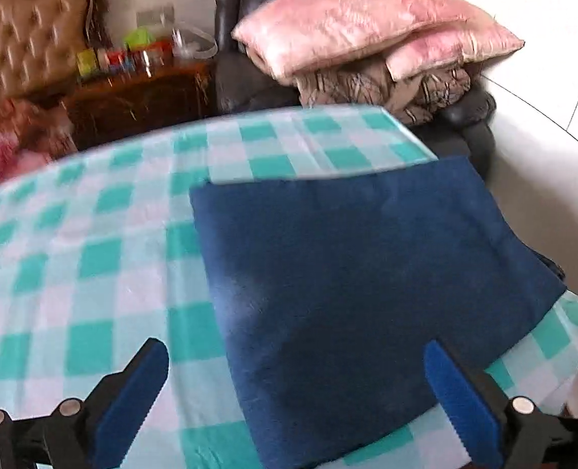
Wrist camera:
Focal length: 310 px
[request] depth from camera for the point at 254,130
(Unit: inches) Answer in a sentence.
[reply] The point at 254,130 has a depth from the camera of 20.4 inches.
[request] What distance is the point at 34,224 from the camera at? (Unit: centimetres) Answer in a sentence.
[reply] From the viewpoint of this photo, the point at 34,224 is 37.3 centimetres away.
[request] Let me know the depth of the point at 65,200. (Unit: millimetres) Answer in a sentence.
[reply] The point at 65,200 lies at roughly 408 millimetres from the camera.
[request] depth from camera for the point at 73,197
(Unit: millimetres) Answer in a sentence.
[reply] From the viewpoint of this photo, the point at 73,197 is 409 millimetres away.
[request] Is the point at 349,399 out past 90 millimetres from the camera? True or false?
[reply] true
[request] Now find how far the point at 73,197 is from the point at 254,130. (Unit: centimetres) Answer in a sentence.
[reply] A string stretched from the point at 254,130 to the point at 73,197 would measure 32.2 centimetres.
